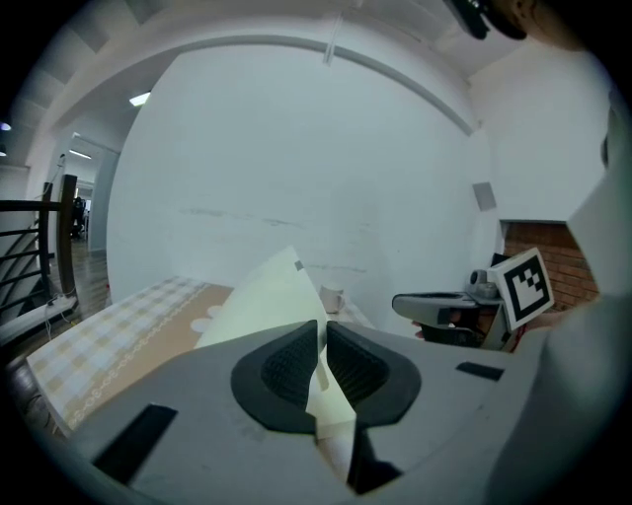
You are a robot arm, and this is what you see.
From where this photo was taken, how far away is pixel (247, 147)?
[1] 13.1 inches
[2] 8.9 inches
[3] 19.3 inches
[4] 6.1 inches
3
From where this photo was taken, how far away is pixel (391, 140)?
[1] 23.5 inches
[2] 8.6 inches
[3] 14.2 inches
1
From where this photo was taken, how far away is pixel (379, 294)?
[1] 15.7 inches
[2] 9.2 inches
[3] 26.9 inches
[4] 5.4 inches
3
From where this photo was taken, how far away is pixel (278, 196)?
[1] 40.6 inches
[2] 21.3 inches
2
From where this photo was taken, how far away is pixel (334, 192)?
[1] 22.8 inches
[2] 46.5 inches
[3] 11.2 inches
1
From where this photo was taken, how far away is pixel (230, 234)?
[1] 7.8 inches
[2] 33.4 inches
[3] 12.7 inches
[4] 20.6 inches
4
